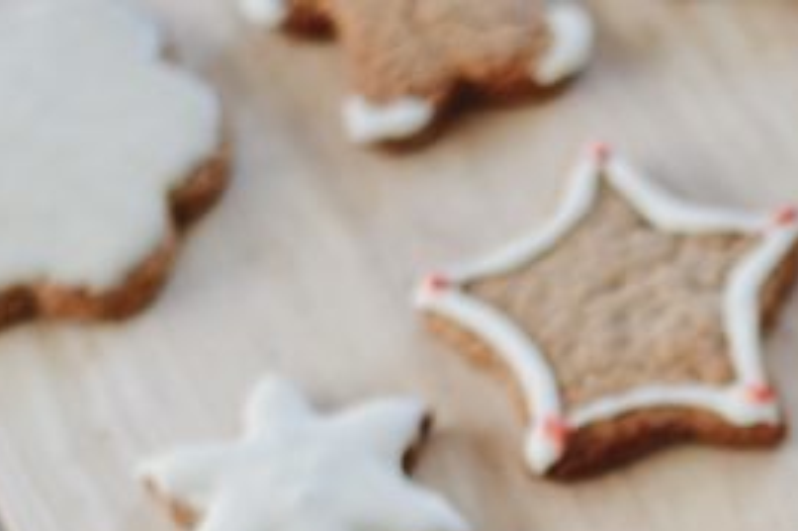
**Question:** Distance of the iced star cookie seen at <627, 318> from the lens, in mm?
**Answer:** 994

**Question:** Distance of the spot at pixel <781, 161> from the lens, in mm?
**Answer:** 1035

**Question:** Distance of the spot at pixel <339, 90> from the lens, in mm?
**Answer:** 1053

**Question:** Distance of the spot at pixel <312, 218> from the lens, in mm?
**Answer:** 1031

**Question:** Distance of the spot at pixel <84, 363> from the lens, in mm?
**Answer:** 1007

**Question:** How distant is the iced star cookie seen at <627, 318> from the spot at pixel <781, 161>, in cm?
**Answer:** 7.5

